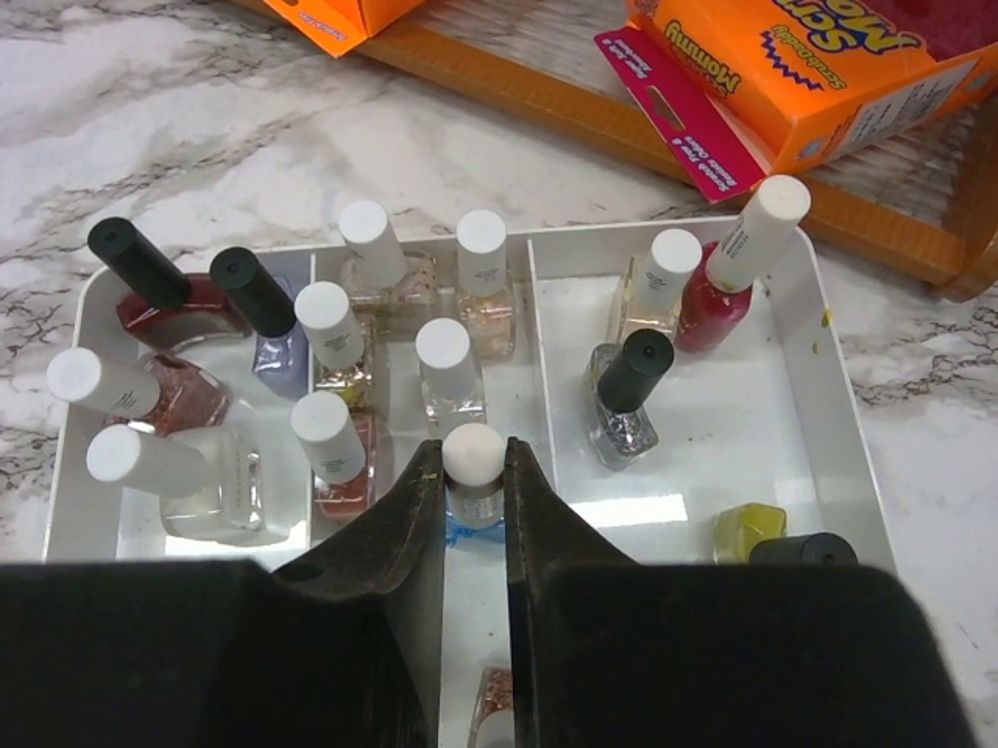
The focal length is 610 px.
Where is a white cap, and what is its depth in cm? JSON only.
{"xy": [777, 206], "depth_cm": 16.8}
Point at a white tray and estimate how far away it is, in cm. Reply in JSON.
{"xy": [757, 424], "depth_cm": 23.6}
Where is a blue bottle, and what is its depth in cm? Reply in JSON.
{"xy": [258, 295], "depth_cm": 18.5}
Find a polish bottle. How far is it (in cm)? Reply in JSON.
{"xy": [172, 310], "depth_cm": 21.7}
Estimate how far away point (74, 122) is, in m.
0.283
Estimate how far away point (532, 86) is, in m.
0.264
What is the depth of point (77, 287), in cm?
25.5
